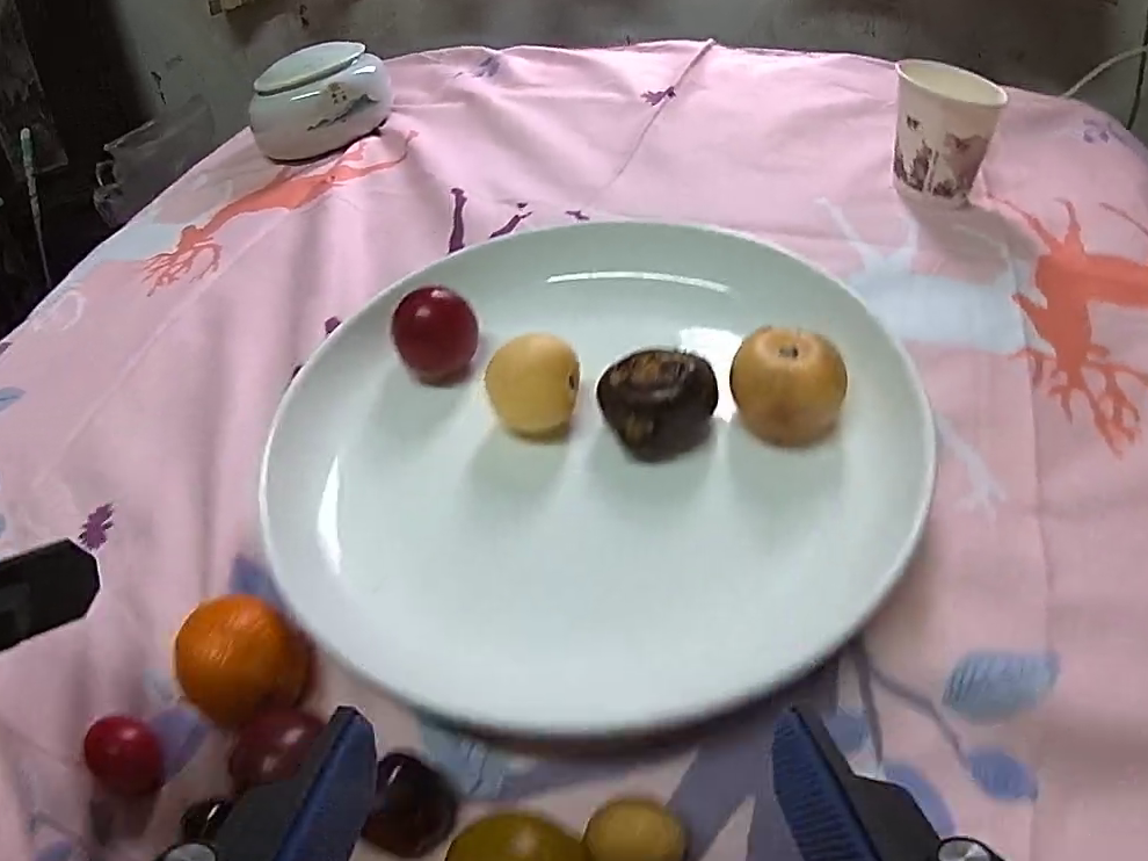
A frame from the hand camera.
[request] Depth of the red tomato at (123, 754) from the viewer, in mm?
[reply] 203
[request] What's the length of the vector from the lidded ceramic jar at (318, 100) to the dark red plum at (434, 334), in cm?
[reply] 38.9
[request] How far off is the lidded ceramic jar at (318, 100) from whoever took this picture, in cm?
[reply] 49.9
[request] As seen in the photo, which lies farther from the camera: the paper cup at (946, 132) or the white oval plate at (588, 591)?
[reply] paper cup
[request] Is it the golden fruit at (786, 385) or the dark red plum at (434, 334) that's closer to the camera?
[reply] golden fruit
